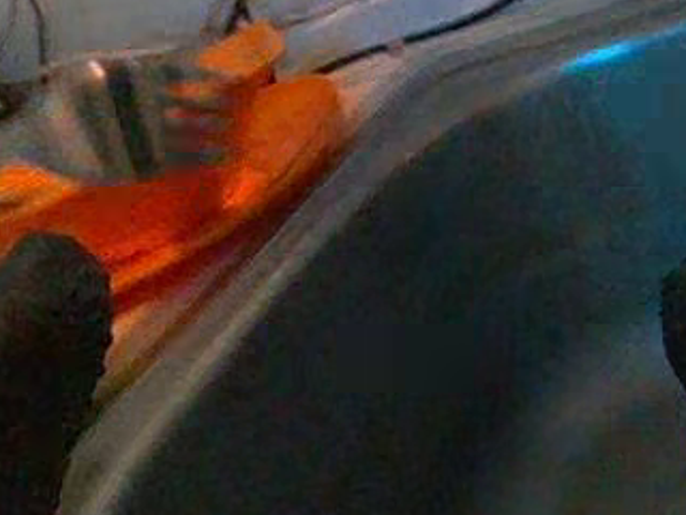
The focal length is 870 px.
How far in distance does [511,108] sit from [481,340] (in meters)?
0.10

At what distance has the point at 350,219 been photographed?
35.5 cm

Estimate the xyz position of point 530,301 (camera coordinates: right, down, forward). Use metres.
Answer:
(0.086, 0.020, 0.402)

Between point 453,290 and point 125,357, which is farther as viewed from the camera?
point 453,290

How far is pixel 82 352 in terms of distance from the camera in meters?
0.09

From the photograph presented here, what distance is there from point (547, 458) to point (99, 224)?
22.5 cm

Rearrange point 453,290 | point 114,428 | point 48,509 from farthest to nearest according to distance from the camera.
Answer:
point 453,290, point 114,428, point 48,509

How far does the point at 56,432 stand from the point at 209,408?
0.21 metres

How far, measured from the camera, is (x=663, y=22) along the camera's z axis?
36.0 centimetres

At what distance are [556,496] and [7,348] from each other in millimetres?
351

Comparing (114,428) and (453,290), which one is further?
(453,290)

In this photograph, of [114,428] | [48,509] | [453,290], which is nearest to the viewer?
[48,509]

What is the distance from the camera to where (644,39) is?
1.179ft

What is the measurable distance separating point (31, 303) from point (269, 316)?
0.774 ft

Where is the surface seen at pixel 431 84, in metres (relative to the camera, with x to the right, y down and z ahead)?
(0.045, -0.087, 0.432)

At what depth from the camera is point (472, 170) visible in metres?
0.39

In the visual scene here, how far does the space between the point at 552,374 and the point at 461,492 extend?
77 millimetres

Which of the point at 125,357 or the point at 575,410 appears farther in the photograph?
the point at 575,410

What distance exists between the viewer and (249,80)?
1.241 ft

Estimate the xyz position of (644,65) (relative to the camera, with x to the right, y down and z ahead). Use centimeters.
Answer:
(12.8, -8.2, 36.2)

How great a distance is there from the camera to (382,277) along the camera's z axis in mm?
358

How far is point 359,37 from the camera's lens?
20.80 inches

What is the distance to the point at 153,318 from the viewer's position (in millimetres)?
336
